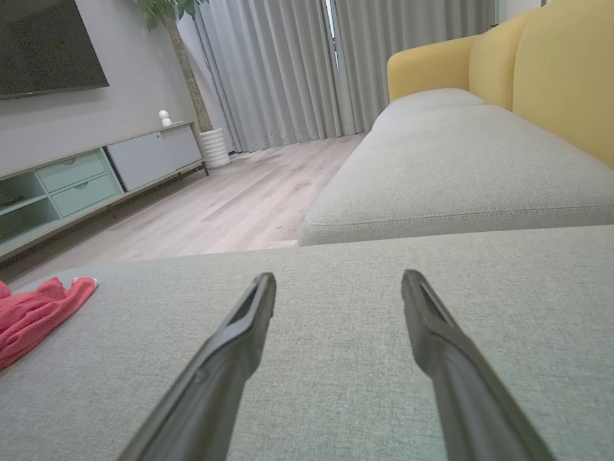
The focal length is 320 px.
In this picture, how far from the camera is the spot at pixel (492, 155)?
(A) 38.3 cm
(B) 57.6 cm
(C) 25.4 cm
B
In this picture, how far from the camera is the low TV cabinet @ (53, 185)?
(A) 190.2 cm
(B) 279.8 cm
A
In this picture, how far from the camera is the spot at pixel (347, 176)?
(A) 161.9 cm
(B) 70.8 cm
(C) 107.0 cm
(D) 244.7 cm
B
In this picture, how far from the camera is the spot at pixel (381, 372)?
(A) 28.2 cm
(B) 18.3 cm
B
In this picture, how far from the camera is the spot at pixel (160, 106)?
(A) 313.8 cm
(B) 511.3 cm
A
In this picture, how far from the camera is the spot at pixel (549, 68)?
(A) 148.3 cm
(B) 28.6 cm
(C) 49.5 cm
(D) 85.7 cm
D
